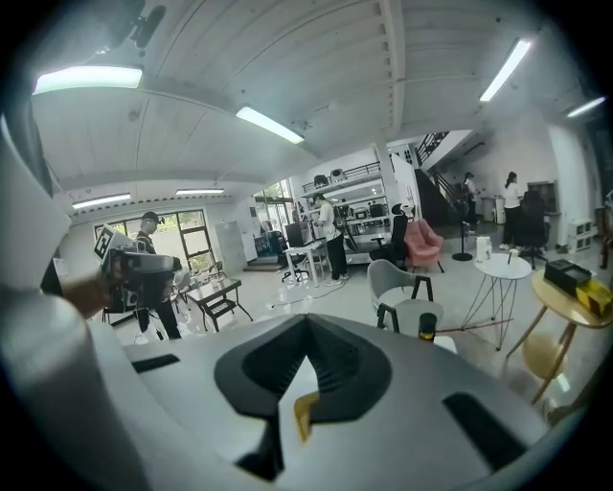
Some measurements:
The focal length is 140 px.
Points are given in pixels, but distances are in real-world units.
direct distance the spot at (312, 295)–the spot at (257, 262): 3.4 m
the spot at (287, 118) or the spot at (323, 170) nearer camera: the spot at (287, 118)
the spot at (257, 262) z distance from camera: 5.2 m
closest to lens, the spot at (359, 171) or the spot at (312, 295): the spot at (312, 295)
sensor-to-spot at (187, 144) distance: 1.6 m
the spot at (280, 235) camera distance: 3.5 m
